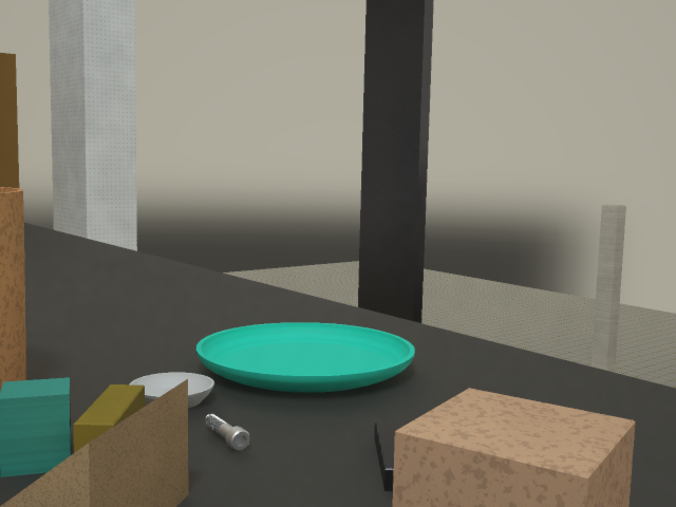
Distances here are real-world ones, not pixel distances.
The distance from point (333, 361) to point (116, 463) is 31.7 cm.
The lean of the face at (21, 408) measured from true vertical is 0°.
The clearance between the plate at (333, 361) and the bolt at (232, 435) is 6.2 cm.
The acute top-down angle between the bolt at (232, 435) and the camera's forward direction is 34°.
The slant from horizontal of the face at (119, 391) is 0°.
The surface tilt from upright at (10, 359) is 1°.
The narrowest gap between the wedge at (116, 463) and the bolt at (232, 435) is 5.6 cm.
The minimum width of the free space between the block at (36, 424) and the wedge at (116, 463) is 0.6 cm.
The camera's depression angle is 7°.
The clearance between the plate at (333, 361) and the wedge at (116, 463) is 15.0 cm.
